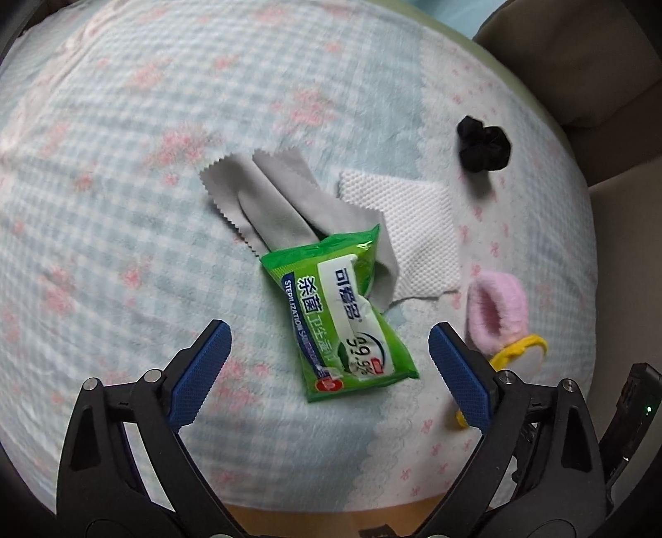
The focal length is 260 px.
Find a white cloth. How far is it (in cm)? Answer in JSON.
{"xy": [410, 232], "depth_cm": 19.2}
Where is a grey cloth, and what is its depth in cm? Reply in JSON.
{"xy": [281, 199], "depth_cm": 16.2}
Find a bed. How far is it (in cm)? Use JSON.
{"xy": [124, 207], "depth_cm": 13.9}
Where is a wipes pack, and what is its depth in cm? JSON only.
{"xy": [344, 319], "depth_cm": 13.1}
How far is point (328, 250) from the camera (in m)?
0.143
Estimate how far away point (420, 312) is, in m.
0.193
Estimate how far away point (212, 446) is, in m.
0.133
